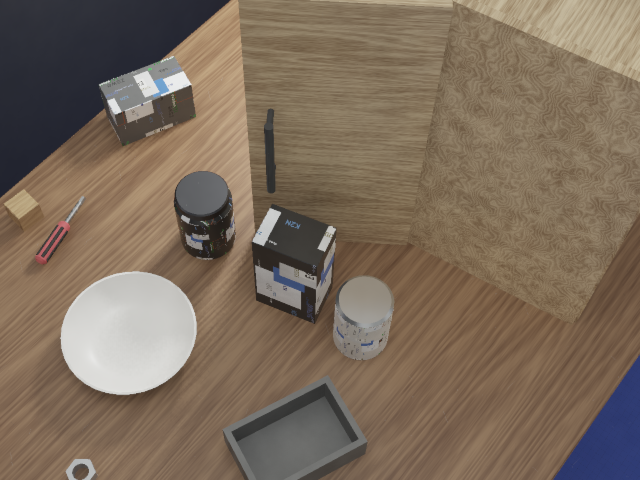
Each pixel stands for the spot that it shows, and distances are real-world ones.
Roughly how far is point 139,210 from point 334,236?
339 mm

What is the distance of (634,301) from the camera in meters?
1.354

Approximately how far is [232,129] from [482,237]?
0.436 m

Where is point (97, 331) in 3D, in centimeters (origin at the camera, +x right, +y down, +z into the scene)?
(-29.8, 12.3, 130.9)

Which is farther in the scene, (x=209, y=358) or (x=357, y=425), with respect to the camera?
(x=209, y=358)

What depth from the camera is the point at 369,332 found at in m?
1.221

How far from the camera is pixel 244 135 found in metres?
1.483

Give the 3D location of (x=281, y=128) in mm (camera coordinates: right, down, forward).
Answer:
(-46, -133, 1164)

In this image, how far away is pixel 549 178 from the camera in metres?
1.115

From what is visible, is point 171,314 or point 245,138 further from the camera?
point 245,138

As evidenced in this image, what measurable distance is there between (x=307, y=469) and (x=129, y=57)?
1.004m

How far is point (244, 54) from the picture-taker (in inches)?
41.44

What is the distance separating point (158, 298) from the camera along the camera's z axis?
1325 millimetres

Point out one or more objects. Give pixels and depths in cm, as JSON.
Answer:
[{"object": "jar", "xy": [205, 215], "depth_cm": 127.2}, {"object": "screwdriver", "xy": [57, 235], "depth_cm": 136.7}]

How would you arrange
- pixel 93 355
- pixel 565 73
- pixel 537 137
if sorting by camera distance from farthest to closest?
pixel 93 355, pixel 537 137, pixel 565 73

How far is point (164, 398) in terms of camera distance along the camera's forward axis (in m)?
1.269

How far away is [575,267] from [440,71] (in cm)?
33.2

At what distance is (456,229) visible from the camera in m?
1.301
